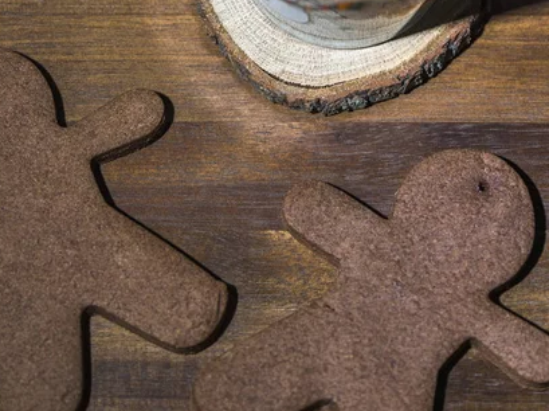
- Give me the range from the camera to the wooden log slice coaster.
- 48.2 centimetres
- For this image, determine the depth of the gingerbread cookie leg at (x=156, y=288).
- 46.5 centimetres
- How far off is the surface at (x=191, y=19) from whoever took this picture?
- 50.8 centimetres
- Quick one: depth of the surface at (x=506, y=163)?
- 47.8 centimetres
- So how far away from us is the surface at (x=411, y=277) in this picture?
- 46.4 centimetres
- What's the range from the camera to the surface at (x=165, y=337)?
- 46.1 centimetres
